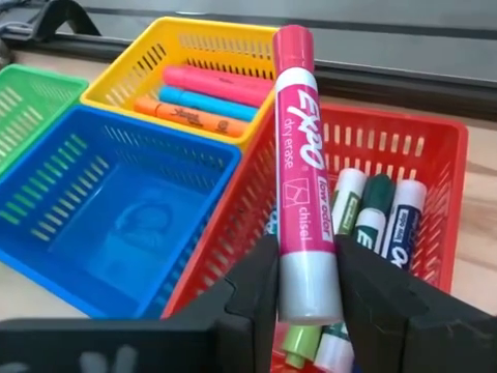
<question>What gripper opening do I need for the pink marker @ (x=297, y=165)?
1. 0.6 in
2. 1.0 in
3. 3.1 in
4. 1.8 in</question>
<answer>1</answer>
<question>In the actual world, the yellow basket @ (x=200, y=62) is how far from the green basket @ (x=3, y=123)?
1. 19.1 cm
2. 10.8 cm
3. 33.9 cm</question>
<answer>1</answer>
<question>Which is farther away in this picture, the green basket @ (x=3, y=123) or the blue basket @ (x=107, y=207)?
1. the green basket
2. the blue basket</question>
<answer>1</answer>
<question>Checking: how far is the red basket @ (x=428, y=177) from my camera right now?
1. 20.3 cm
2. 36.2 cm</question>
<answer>1</answer>
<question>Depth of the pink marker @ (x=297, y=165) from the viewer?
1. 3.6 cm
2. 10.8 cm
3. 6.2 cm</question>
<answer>2</answer>
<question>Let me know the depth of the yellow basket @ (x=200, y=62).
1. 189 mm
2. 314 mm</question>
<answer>2</answer>
